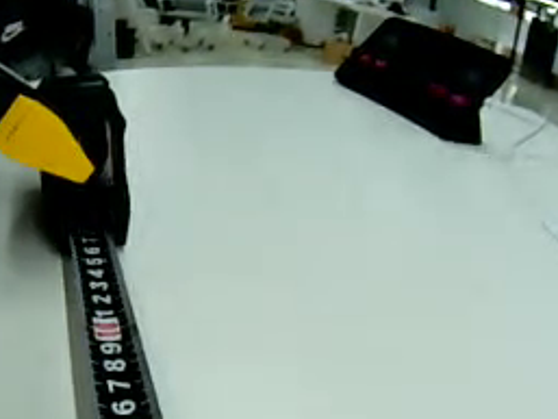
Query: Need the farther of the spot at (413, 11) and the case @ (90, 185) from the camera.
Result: Checking the spot at (413, 11) against the case @ (90, 185), the farther from the camera turns out to be the spot at (413, 11).
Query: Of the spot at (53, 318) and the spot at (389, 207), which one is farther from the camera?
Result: Of the spot at (389, 207) and the spot at (53, 318), the one sitting further away is the spot at (389, 207).
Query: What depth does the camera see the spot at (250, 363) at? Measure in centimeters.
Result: The spot at (250, 363) is at a depth of 18.7 cm.
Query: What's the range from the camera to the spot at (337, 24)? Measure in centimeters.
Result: The distance from the camera to the spot at (337, 24) is 465.5 cm.
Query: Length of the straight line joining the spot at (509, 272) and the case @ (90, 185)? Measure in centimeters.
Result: The direct distance between the spot at (509, 272) and the case @ (90, 185) works out to 27.4 cm.
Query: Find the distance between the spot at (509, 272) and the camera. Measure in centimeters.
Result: The depth of the spot at (509, 272) is 29.4 cm.
